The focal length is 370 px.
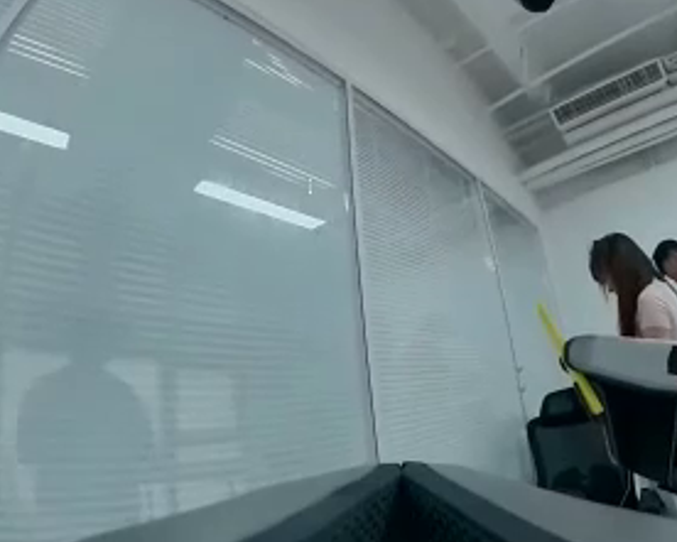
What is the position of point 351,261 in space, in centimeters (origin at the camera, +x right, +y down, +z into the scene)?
(4.1, -3.1, 117.0)

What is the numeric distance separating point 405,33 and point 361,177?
140.3 cm

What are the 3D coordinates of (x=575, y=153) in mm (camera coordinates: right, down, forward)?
(1820, -955, 2456)

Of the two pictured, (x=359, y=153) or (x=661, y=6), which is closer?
(x=359, y=153)

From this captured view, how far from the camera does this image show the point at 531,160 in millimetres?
3024

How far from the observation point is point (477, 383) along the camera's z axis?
1.441 m

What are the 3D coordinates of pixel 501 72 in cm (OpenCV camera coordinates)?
(125.6, -163.0, 258.6)

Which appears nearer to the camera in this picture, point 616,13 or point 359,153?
point 359,153

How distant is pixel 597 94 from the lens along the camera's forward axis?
2.178 meters

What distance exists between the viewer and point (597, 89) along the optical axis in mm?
2160

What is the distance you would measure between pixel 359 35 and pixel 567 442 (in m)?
2.162

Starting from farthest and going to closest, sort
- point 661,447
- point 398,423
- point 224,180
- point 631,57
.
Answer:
point 631,57
point 398,423
point 224,180
point 661,447

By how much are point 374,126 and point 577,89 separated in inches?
91.94

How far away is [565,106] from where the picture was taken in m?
2.331

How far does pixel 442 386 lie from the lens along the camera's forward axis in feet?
4.174

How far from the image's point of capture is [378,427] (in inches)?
39.72

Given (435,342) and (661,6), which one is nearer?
(435,342)

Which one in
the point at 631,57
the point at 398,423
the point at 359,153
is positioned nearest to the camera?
the point at 398,423

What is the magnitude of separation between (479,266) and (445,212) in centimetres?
34.5

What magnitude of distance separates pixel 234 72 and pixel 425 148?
1.033 meters

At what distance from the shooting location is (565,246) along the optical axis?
277.3 centimetres

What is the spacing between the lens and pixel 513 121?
294.1cm

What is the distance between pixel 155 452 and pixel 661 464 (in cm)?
77.2
